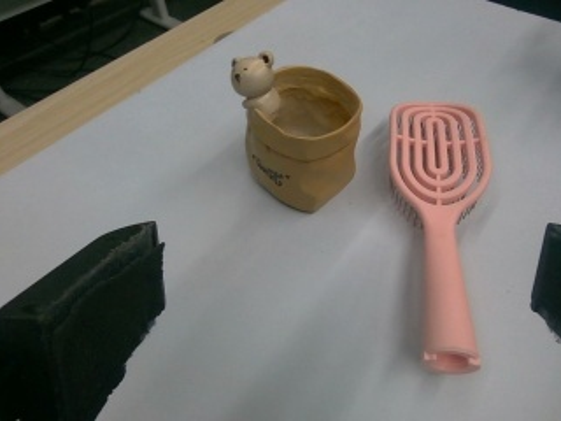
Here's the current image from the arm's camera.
Need depth of point <439, 90> from the camera. In cm, please. No need to be exact.
37
how far is it point <439, 90> to point <258, 39>
In cm, please. No need to be exact.
21
In this image, which is closer: point <249, 286> or point <81, 207>?
point <249, 286>
How far off is point <184, 290> from point <81, 207>? In cm, please. No need to be exact.
12
